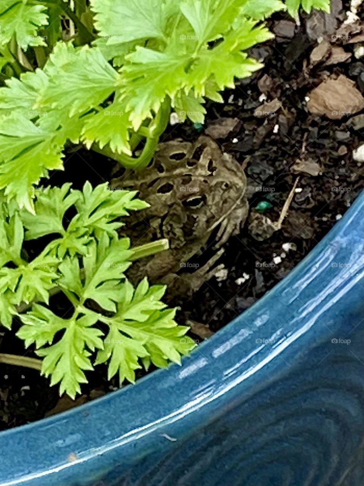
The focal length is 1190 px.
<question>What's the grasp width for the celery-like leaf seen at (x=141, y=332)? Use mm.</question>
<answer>The breadth of the celery-like leaf seen at (x=141, y=332) is about 41 millimeters.</answer>
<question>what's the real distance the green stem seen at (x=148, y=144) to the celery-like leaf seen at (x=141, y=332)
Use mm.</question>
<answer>Straight-line distance, the green stem seen at (x=148, y=144) to the celery-like leaf seen at (x=141, y=332): 87 millimeters.</answer>
